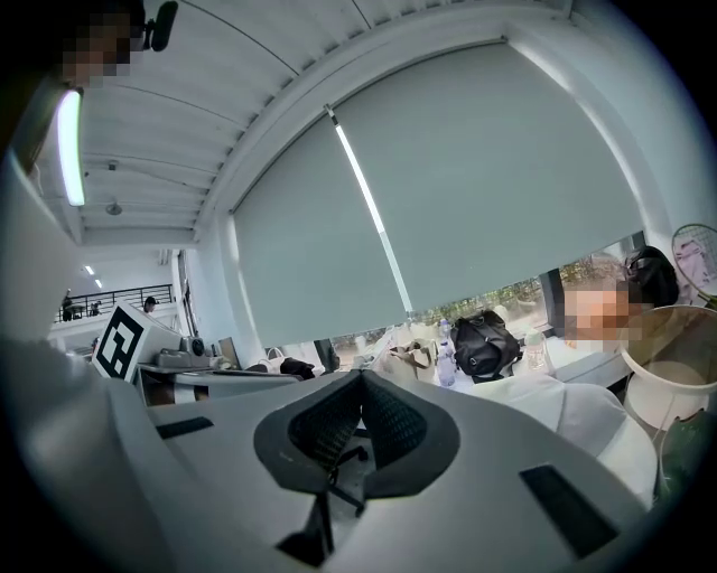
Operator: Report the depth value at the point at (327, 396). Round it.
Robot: Roughly 8 centimeters from the viewpoint.
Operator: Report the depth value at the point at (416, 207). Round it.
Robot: Roughly 87 centimeters from the viewpoint.
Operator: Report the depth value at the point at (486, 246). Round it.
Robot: Roughly 73 centimeters from the viewpoint.
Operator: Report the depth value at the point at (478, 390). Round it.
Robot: Roughly 57 centimeters from the viewpoint.
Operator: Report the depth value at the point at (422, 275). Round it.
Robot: Roughly 90 centimeters from the viewpoint.
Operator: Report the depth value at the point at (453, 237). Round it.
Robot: Roughly 80 centimeters from the viewpoint.
